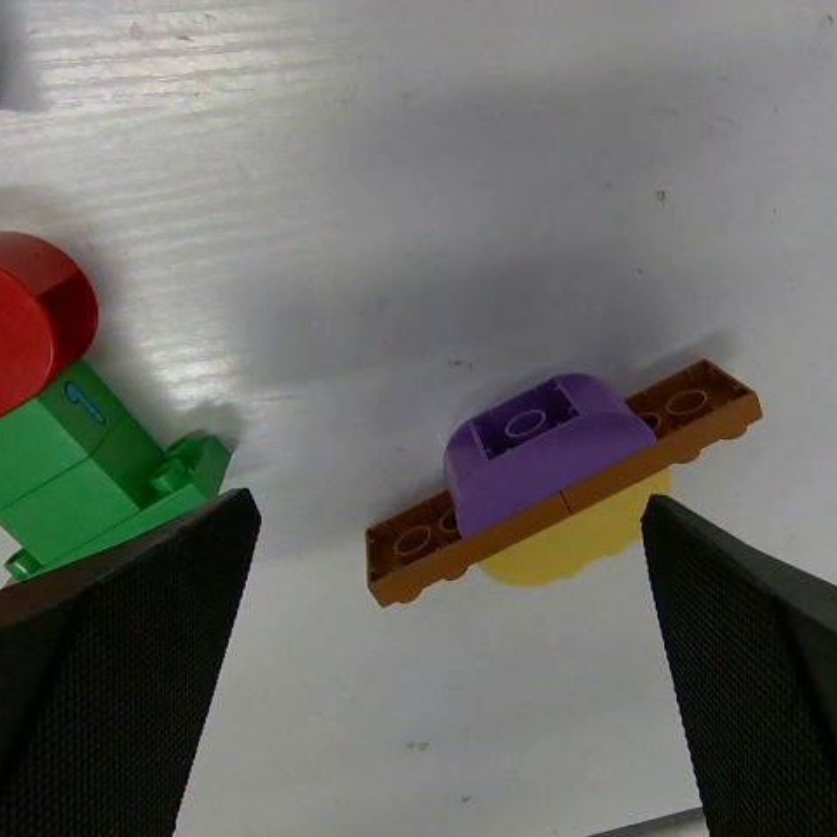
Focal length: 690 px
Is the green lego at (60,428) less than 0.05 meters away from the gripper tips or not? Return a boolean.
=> False
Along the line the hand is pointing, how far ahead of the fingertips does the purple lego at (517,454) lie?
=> The purple lego at (517,454): 34 millimeters.
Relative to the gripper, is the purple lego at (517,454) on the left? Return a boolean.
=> False
